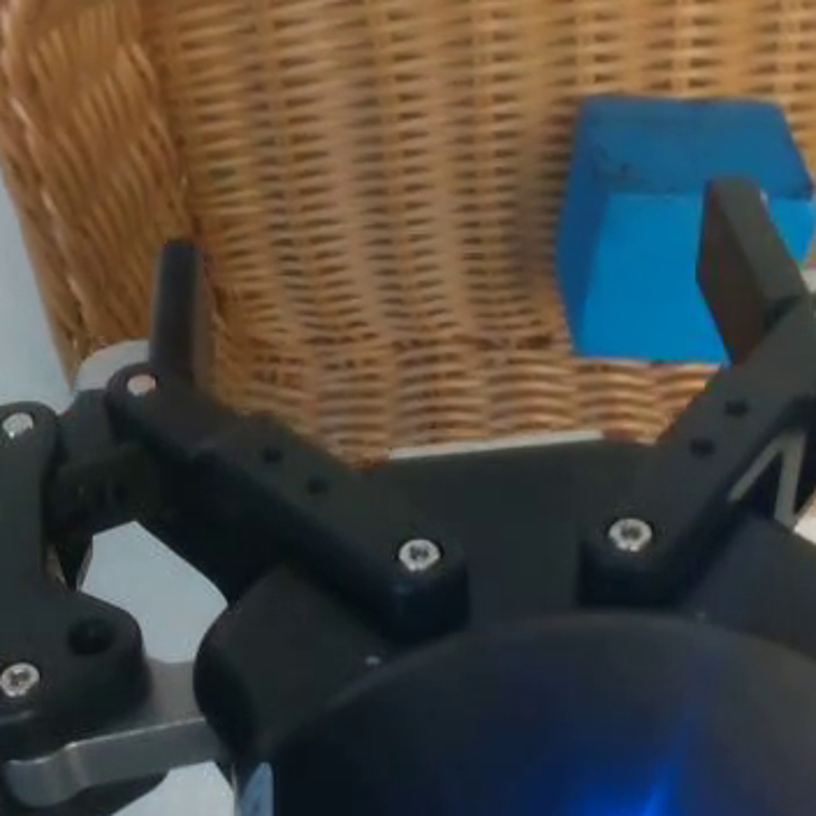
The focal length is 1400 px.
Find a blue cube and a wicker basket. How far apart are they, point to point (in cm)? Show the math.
Blue cube: at (645, 154), depth ~ 34.9 cm
Wicker basket: at (328, 84), depth ~ 37.5 cm
Offset in the image plane ~ 8.1 cm
Depth offset = 37.5 - 34.9 = 2.6 cm
Distance = sqrt(offset in the image plane**2 + depth offset**2) = sqrt(8.1**2 + 2.6**2) = 8.5 cm
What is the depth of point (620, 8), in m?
0.360
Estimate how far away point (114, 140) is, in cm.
36.8
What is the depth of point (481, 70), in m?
0.370
